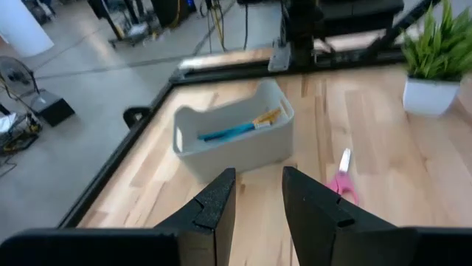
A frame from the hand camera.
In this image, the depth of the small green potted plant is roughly 33 cm.
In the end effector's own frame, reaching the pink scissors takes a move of 14 cm right, 13 cm down and 20 cm forward.
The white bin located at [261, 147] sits 26 cm from the gripper's fingertips.
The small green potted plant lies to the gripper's right.
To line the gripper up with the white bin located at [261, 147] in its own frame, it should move 3 cm right and 9 cm down.
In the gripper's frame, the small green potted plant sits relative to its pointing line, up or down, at 5 cm up.
